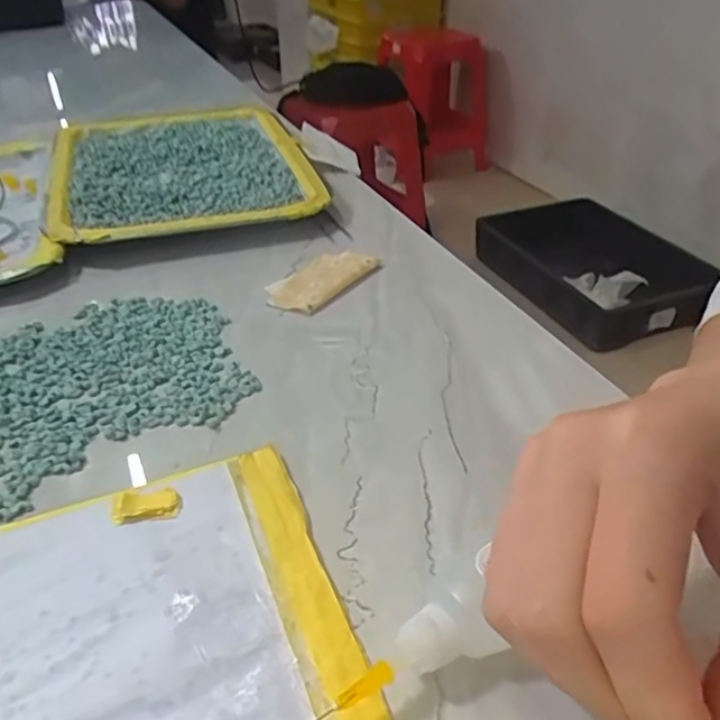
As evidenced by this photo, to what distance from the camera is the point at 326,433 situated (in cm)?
29.3

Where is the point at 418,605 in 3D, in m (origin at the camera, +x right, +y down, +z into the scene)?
(0.020, 0.081, 0.224)

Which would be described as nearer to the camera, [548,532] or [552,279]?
[548,532]

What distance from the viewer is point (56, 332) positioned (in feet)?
1.182

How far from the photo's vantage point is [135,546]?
24.1 cm

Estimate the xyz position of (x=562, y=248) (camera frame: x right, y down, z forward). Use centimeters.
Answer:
(63.5, -35.0, 211.6)

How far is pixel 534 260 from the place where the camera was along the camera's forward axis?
2.080 metres

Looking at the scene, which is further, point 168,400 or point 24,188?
point 24,188

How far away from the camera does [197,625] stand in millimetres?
215

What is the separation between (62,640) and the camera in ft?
0.693

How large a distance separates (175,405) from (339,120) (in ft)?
6.515

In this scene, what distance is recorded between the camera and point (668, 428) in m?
0.143

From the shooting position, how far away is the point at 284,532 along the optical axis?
0.809 feet

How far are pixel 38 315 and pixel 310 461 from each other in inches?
7.98

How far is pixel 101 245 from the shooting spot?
42.4 cm

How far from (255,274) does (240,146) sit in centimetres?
23.5

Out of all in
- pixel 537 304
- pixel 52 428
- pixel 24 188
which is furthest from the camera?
pixel 537 304

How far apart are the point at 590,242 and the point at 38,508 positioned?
208.1 cm

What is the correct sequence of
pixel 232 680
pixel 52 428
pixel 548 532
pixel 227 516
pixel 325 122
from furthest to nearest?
1. pixel 325 122
2. pixel 52 428
3. pixel 227 516
4. pixel 232 680
5. pixel 548 532

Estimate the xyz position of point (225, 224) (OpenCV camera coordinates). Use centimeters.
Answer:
(-8.8, -8.9, 44.5)

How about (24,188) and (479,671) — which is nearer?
(479,671)

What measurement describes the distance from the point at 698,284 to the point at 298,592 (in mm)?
1967

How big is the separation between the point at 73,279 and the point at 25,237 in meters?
0.085
